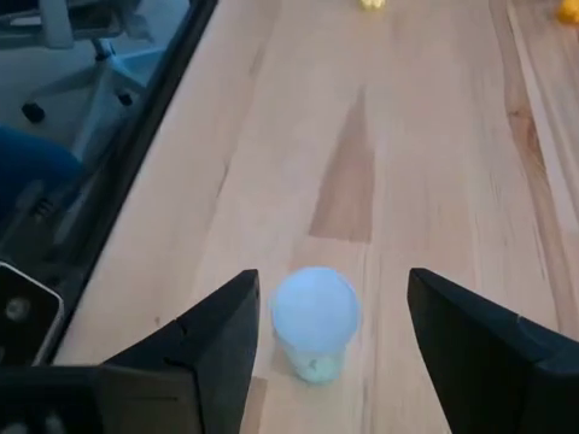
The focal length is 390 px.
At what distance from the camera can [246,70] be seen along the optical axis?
0.27m

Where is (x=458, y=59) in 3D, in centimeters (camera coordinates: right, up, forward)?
(11.6, 10.8, 26.2)

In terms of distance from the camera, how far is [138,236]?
0.20 meters

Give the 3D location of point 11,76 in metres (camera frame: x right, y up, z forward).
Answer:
(-0.990, 0.501, 1.415)

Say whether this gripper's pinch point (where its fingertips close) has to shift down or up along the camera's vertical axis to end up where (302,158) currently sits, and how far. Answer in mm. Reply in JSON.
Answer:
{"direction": "up", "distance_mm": 52}

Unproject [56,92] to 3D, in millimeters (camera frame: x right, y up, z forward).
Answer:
(-786, 421, 1336)

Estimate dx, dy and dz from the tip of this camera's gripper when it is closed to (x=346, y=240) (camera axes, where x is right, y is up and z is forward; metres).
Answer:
(0.014, 0.007, 0.085)

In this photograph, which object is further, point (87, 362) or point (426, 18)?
point (426, 18)

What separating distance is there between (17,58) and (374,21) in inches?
65.00

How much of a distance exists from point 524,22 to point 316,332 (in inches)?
11.64

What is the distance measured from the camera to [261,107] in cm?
24.7

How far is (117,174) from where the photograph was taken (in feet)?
0.73

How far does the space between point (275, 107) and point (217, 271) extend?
0.375 ft

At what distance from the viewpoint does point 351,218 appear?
20.0 cm

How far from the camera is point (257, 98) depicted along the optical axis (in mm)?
252

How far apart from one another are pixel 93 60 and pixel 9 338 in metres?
1.52

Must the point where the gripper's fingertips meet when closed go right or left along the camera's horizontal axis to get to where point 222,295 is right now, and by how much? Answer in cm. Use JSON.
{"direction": "left", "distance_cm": 2.9}

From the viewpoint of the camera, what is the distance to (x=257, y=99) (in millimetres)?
252

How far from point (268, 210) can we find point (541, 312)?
0.14 metres

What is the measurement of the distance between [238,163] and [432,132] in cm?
11.6

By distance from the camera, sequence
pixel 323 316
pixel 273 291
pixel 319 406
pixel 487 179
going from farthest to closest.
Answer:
pixel 487 179 → pixel 273 291 → pixel 319 406 → pixel 323 316

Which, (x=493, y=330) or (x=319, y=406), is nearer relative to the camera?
(x=493, y=330)

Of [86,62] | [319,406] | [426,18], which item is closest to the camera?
[319,406]

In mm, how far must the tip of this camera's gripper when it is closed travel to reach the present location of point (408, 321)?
77

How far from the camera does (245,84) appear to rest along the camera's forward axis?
0.26 metres

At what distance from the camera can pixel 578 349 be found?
6.1 centimetres
